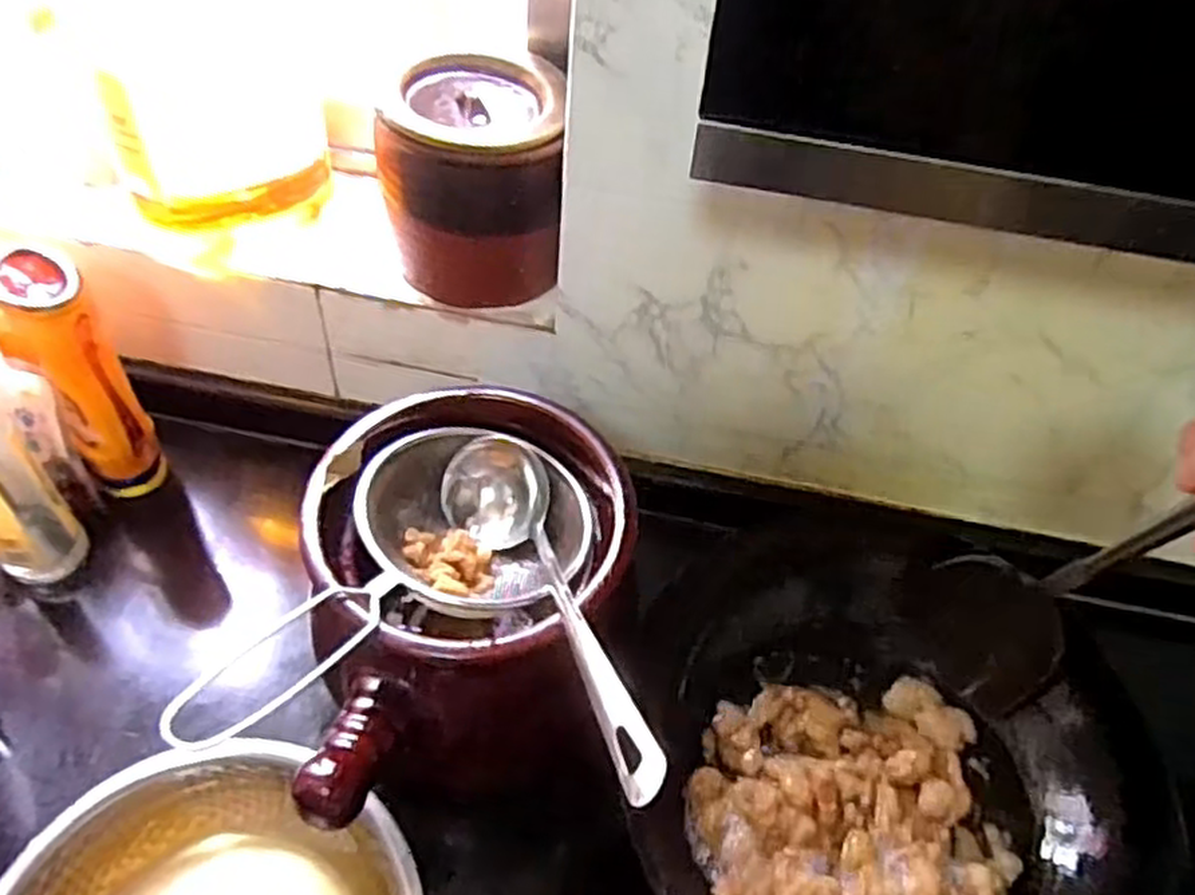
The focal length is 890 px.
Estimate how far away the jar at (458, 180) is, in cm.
63.9
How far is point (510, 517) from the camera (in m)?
0.43
